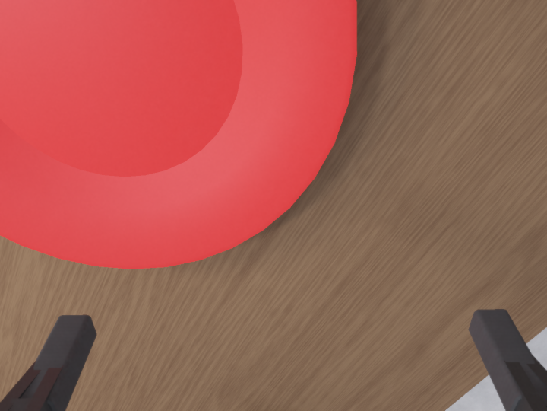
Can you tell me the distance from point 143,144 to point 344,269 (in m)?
0.149

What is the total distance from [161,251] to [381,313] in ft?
0.522

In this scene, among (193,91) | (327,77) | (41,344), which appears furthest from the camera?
(41,344)

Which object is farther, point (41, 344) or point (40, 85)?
point (41, 344)

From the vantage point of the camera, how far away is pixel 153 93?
236mm

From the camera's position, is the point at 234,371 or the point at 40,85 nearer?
the point at 40,85

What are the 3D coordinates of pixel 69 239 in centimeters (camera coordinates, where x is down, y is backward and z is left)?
(2.0, -26.9, 12.2)

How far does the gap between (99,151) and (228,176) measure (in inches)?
2.93

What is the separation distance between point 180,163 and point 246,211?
1.85 inches

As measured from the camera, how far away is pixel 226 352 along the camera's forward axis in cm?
34.4

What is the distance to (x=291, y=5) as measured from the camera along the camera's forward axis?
0.203m

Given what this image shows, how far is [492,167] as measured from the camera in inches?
10.04

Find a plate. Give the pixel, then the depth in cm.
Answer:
[164,121], 24.4 cm

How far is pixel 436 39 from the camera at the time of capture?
0.220 meters

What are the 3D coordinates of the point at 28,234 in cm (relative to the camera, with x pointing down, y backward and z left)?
(1.7, -26.6, 14.5)

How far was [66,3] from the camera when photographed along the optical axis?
214 millimetres

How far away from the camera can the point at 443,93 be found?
0.234 metres

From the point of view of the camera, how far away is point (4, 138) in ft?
0.821
